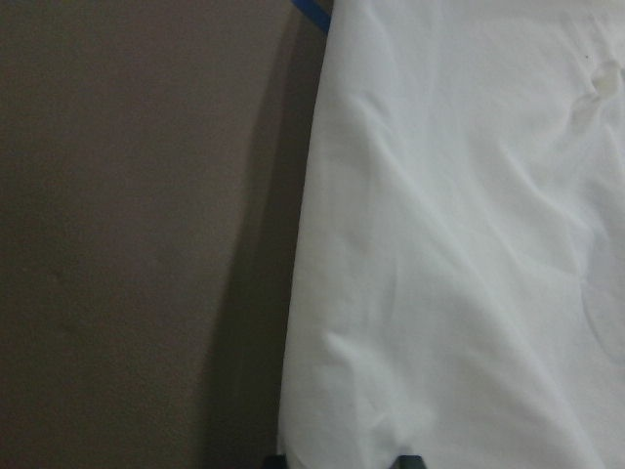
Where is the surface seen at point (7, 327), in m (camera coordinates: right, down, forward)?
(-0.085, 0.025, 0.126)

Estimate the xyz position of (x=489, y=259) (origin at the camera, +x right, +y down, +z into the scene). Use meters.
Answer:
(0.089, 0.011, 0.228)

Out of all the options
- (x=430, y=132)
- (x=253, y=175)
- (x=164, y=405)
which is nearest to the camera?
(x=164, y=405)

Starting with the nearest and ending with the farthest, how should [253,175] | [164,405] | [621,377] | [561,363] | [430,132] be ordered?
[164,405] → [253,175] → [430,132] → [561,363] → [621,377]

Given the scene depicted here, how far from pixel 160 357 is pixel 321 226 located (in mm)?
73

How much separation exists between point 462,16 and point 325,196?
0.165 m

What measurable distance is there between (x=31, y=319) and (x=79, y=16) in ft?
0.332

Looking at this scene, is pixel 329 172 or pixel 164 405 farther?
pixel 329 172

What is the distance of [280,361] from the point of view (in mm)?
167

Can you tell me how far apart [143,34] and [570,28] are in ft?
1.031

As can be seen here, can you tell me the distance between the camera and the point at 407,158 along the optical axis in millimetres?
210

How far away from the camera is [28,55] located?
142mm

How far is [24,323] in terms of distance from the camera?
12.9 cm

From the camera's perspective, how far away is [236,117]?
177mm

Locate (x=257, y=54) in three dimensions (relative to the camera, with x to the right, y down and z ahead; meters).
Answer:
(-0.023, -0.075, 0.187)

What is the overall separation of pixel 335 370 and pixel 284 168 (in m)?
0.081

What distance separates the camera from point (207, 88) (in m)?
0.172

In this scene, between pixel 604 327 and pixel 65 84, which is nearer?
pixel 65 84

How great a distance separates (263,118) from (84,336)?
10.3 cm

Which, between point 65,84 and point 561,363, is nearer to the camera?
point 65,84

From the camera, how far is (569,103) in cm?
31.1

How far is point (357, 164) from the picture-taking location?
188 millimetres

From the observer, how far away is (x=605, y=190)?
313 mm
